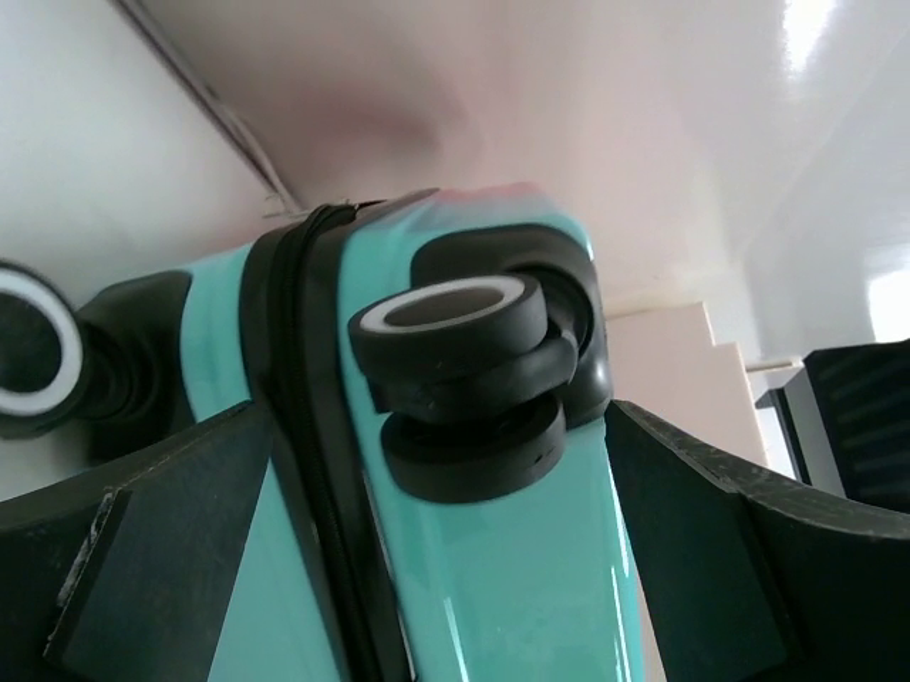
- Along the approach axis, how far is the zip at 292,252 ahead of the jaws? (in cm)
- 8.7 cm
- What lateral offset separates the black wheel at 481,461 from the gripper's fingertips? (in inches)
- Right by 0.5 in
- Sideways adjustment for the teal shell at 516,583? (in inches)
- Right by 1.1 in
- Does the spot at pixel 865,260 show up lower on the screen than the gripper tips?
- No
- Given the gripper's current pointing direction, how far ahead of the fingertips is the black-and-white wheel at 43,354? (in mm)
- 34 mm
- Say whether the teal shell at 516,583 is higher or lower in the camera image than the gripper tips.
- Lower
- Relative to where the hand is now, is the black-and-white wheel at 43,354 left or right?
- Left
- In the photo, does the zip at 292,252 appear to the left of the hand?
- Yes
